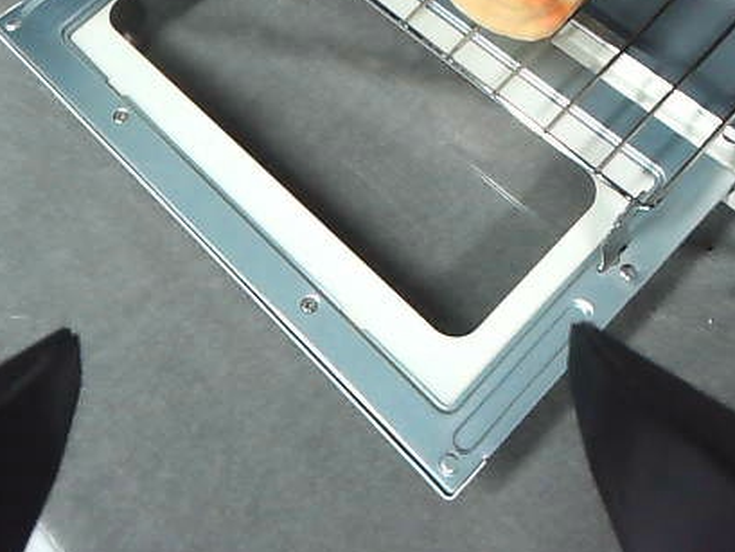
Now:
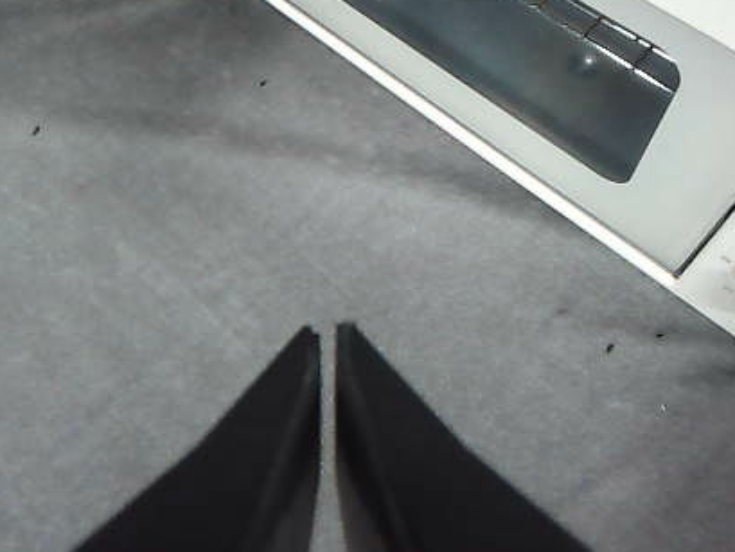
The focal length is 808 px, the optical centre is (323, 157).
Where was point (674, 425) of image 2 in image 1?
[720, 338]
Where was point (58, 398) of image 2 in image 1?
[97, 294]
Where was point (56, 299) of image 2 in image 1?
[94, 198]
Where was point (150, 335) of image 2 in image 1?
[187, 236]
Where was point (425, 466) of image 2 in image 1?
on the gripper
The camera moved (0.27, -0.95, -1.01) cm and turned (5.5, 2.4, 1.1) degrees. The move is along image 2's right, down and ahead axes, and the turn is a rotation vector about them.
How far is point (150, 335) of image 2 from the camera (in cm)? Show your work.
Same point in image 1: (187, 236)
Lens distortion: small
Corrected for the turn = (187, 236) rotated by (-5.5, -2.4, -1.1) degrees = (152, 319)
Parallax in y = 319 − 335 = -16 px
Pixels from centre = 319 − 157 = 162 px
Depth = (focal length × move down − pixels from centre × move ahead) ÷ parallax = (808 × (-0.95) − 162 × (-1.01)) ÷ (-16) = (-767.6 − (-163.62)) ÷ (-16) = -603.98 ÷ (-16) = 37.7 cm
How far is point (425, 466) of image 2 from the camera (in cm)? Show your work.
Same point in image 1: it moves with the camera, so can't triangulate
Depth ≈ 8.1 cm
